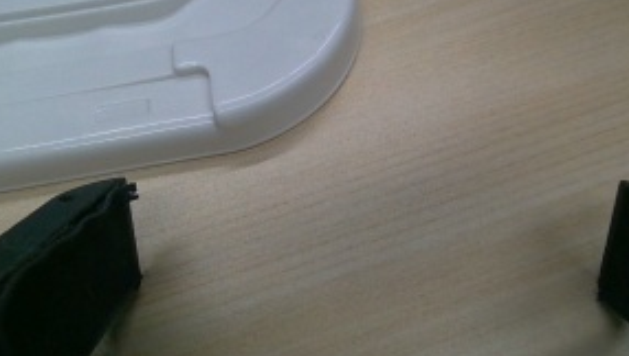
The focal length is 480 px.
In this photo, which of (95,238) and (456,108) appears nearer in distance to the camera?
(95,238)

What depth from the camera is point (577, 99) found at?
118 mm

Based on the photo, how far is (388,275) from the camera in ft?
0.33

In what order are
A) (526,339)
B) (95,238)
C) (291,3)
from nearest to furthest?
(95,238) → (526,339) → (291,3)

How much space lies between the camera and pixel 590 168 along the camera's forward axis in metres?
0.11

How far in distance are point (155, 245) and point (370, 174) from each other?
0.166 feet

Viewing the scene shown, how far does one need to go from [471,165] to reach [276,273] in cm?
5.1

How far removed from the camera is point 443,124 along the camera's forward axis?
0.379 ft

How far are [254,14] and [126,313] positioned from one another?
7.6cm

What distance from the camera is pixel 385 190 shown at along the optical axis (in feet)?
0.36

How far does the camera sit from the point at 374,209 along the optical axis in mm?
107

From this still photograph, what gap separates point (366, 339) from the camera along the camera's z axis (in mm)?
96

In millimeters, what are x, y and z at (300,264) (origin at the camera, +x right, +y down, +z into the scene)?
(-3, 19, 102)

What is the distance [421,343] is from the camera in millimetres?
95

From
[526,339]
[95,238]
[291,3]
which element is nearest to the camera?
[95,238]

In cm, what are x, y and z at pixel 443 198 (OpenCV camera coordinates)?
(2.9, 0.5, 10.8)

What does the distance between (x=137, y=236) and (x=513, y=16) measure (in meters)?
0.11

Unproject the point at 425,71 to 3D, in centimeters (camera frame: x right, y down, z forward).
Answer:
(2.9, -2.7, 12.2)

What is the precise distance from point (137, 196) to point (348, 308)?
5.1cm

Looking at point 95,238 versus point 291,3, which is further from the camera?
point 291,3

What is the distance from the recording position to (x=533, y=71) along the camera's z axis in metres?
0.12

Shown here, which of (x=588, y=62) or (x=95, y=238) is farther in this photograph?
(x=588, y=62)
